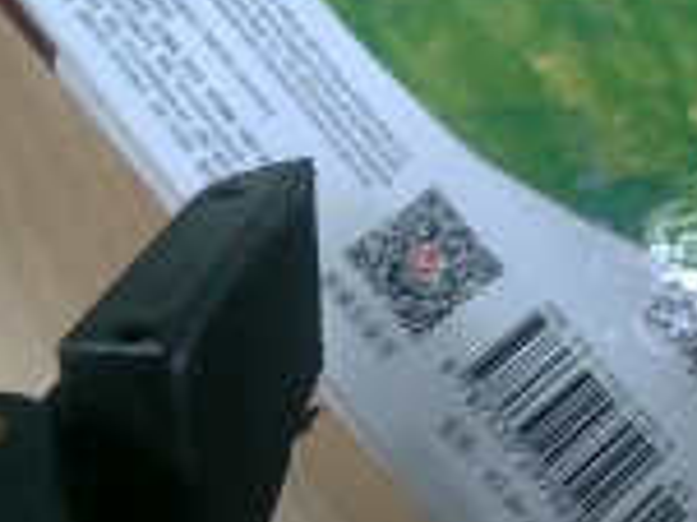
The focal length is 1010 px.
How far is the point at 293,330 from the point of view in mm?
91

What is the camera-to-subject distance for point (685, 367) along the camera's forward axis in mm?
125

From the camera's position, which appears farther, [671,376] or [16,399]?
[671,376]

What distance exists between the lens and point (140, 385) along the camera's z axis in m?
0.070

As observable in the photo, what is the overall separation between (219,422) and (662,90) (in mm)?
85

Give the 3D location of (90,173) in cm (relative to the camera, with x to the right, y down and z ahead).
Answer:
(-4.4, -1.6, 18.6)

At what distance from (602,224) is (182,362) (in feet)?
0.251

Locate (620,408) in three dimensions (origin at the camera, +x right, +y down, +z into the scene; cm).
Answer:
(3.4, 1.9, 12.4)

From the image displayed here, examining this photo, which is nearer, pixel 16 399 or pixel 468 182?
pixel 16 399

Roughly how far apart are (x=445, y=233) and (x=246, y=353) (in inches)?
2.23

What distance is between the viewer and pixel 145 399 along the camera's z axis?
0.070 m

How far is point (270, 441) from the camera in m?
0.086

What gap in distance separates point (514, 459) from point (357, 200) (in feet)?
0.129

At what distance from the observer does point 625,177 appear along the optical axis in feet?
0.432

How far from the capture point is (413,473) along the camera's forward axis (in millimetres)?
126

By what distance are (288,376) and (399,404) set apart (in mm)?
40

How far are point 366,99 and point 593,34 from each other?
3.3cm

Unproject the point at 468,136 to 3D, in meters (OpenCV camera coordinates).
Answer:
(0.017, -0.017, 0.136)

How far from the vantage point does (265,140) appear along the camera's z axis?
0.139 m

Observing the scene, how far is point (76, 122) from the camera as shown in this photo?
0.193 meters
